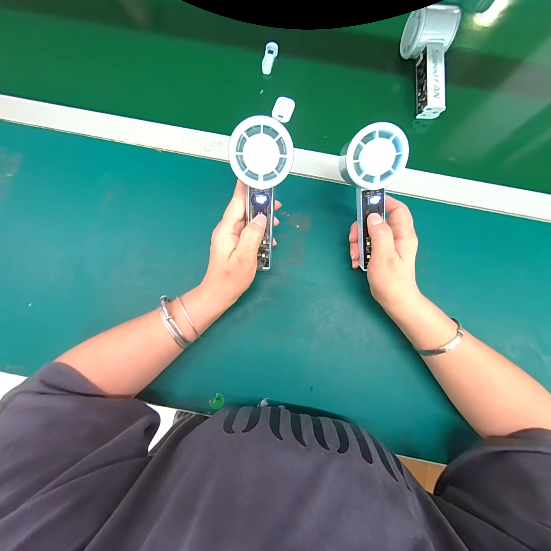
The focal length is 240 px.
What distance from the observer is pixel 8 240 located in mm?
338

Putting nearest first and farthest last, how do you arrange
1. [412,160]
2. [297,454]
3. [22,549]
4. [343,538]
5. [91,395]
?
1. [22,549]
2. [343,538]
3. [297,454]
4. [91,395]
5. [412,160]

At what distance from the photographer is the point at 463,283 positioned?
1.116 ft

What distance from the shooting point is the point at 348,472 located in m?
0.200

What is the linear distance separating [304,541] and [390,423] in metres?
0.194

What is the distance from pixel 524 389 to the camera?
0.250 m

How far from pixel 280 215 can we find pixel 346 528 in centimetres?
32.6

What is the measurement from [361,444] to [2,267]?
50.6 centimetres

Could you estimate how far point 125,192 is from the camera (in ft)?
1.154

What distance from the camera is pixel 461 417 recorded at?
0.970 ft

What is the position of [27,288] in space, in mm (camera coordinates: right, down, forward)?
(-342, 18, 326)

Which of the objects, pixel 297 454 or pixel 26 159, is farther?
pixel 26 159

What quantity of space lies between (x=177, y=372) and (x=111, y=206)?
25.7 cm

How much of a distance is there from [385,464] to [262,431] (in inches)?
4.71

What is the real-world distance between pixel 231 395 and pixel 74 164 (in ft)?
1.315

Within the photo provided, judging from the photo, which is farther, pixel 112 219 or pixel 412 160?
pixel 412 160

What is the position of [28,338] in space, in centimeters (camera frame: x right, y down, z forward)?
(-33.3, 8.5, 32.0)

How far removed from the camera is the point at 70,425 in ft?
0.653

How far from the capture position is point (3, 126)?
358 millimetres

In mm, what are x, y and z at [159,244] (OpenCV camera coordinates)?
(-168, -45, 345)

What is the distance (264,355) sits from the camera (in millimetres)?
321

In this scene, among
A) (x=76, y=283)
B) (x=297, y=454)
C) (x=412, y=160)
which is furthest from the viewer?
(x=412, y=160)

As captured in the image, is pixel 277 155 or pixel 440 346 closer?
pixel 277 155
